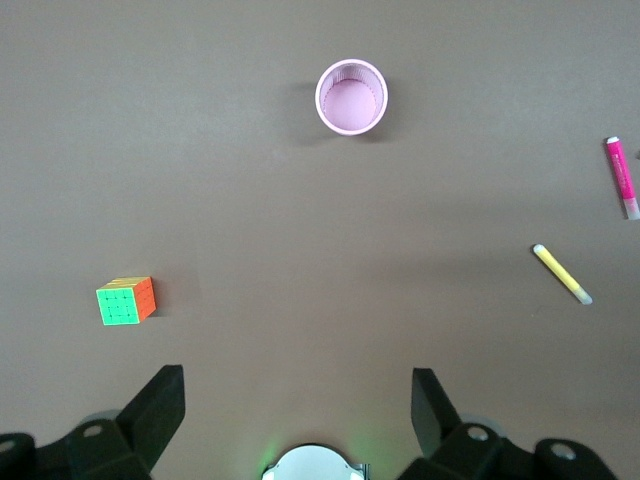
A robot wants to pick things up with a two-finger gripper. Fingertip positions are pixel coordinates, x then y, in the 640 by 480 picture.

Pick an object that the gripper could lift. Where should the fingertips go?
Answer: [[309, 93], [330, 97]]

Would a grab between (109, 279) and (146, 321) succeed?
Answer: Yes

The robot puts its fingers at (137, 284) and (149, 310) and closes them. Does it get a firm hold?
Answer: No

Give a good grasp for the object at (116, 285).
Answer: [[108, 279], [150, 317]]

